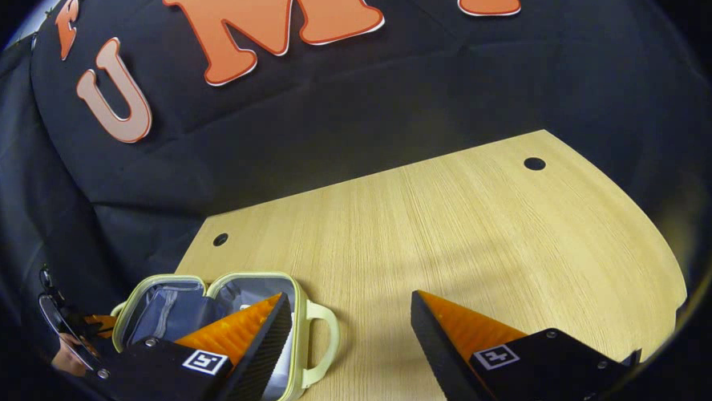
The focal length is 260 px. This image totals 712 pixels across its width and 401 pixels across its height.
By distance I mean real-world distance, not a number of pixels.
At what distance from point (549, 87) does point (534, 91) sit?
0.190 ft

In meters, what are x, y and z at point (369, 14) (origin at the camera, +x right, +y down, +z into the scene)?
(0.029, -0.373, 0.345)

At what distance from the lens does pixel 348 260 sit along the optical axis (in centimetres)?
48.4

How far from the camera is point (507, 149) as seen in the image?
0.57 metres

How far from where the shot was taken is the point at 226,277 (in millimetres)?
432

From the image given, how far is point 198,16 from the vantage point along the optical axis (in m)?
0.29

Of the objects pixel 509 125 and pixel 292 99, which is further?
pixel 509 125

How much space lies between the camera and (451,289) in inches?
14.54

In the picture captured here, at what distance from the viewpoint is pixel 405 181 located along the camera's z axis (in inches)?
24.35

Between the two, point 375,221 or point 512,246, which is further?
point 375,221

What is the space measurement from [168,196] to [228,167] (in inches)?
11.04

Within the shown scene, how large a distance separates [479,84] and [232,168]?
0.64 m

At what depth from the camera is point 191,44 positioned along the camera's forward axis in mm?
341

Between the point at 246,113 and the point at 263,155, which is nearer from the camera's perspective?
the point at 246,113

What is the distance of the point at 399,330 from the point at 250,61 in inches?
23.36

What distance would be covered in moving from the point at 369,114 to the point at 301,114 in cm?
14.5

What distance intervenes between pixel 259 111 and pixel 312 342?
1.679 feet

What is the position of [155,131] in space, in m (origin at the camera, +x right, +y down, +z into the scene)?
(-0.501, -0.188, 0.479)

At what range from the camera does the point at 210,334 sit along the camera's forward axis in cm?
9.5

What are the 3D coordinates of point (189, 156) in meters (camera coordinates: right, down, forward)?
(-0.429, -0.123, 0.555)

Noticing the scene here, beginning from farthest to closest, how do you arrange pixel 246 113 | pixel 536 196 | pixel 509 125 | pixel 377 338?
pixel 509 125 > pixel 246 113 > pixel 536 196 > pixel 377 338

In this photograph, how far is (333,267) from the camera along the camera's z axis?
0.48m

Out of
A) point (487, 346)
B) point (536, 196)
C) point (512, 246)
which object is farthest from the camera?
point (536, 196)
